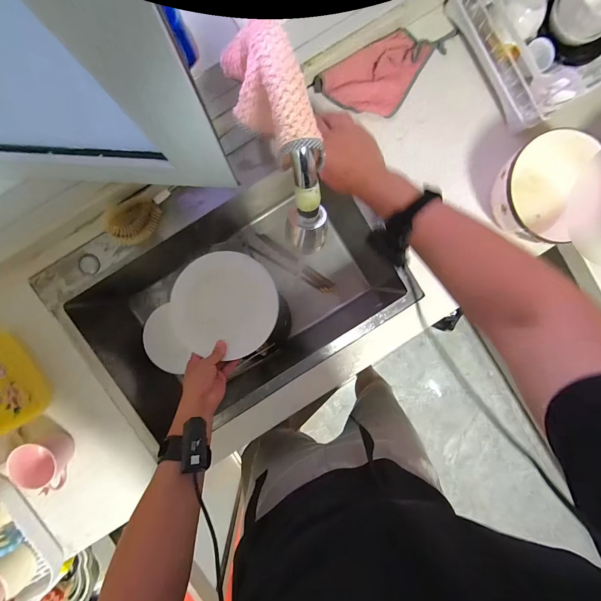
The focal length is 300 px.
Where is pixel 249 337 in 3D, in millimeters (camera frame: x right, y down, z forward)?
(-101, 73, 599)

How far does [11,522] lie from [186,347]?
18.00 inches

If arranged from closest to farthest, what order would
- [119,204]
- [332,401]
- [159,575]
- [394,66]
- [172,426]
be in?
[159,575], [172,426], [119,204], [394,66], [332,401]

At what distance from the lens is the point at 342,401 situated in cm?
145.5

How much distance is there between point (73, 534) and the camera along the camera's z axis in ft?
1.991

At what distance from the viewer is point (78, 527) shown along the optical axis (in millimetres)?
609

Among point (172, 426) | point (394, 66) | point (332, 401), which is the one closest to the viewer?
point (172, 426)

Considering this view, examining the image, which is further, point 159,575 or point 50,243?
point 50,243

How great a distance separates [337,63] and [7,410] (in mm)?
848

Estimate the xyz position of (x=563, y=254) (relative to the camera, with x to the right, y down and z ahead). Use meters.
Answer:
(0.592, -0.103, 0.680)

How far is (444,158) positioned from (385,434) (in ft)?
1.956

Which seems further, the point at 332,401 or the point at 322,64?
the point at 332,401

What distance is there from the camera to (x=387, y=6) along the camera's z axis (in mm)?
543

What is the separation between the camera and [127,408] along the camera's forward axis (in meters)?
0.609

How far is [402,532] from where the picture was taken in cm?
30.5

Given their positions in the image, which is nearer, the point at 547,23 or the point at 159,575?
the point at 159,575

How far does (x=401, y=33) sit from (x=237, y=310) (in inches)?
24.76

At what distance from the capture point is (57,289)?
59.1cm

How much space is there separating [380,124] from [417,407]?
1.292 meters

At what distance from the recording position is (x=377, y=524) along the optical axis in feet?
1.035

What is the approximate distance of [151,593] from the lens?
1.116 feet

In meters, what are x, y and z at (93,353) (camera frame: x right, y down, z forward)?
(-0.414, 0.106, 0.604)

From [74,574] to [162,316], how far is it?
2.270 ft
